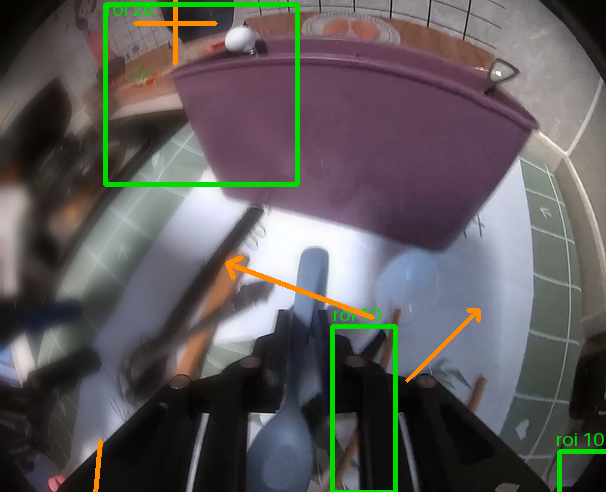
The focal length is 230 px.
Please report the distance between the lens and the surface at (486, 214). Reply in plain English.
Measured from the camera, the surface at (486, 214) is 14.9 centimetres away.
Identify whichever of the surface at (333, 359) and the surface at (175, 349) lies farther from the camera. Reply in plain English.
Between the surface at (333, 359) and the surface at (175, 349), the one lying at greater depth is the surface at (175, 349).
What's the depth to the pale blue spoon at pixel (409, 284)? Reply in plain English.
From the lens, the pale blue spoon at pixel (409, 284) is about 13.4 centimetres away.
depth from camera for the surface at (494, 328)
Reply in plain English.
In camera coordinates, the surface at (494, 328) has a depth of 11.2 centimetres.
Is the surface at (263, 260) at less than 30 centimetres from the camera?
yes
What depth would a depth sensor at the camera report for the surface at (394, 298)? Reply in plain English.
The surface at (394, 298) sits 13.1 centimetres from the camera.
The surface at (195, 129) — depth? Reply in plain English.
The depth at the surface at (195, 129) is 11.8 centimetres.
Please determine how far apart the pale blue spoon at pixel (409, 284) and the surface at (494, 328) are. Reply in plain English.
A string stretched from the pale blue spoon at pixel (409, 284) to the surface at (494, 328) would measure 7.4 centimetres.
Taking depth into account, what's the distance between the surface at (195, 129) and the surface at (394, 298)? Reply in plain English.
The distance separating the surface at (195, 129) and the surface at (394, 298) is roughly 16.1 centimetres.
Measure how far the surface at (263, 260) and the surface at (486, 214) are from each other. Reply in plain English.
The segment joining the surface at (263, 260) and the surface at (486, 214) has a length of 18.4 centimetres.
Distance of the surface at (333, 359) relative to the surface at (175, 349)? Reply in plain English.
A straight line from the surface at (175, 349) to the surface at (333, 359) would be 10.7 centimetres long.
